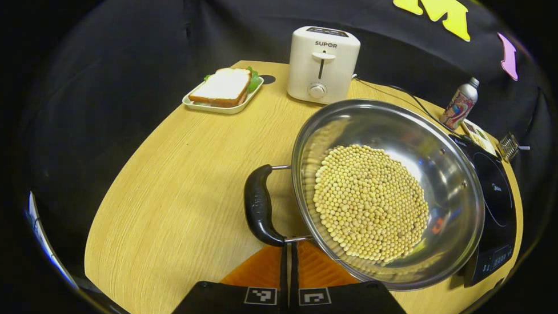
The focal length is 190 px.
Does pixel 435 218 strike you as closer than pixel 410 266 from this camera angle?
No

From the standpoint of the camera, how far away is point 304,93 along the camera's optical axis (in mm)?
310

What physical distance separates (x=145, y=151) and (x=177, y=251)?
0.614 ft

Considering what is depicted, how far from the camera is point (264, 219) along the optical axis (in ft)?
0.420

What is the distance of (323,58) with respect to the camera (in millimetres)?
236

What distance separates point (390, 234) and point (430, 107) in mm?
476

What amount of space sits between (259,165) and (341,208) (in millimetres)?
117

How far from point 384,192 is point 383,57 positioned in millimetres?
528

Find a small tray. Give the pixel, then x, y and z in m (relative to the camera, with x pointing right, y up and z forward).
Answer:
(235, 109), at (-0.073, 0.089, 0.289)

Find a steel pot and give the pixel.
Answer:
(444,154)

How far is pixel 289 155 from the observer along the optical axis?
247 millimetres

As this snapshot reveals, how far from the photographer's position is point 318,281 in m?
0.076

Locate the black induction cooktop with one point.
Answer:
(493, 194)

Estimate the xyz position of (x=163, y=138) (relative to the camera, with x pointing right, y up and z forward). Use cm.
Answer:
(-19.3, 3.6, 25.9)

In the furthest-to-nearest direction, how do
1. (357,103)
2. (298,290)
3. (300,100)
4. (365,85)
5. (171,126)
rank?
(365,85) → (300,100) → (171,126) → (357,103) → (298,290)

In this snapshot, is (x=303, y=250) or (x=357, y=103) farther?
(x=357, y=103)

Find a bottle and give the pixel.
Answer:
[458,104]

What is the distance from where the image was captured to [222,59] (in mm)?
543

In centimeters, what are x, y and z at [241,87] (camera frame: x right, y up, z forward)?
(-6.9, 14.1, 30.0)

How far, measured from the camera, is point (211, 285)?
0.064m

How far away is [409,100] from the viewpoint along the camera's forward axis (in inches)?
15.64

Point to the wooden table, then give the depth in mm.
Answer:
(170, 194), 196 mm

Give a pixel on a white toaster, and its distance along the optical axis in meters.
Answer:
(324, 62), 0.253 meters
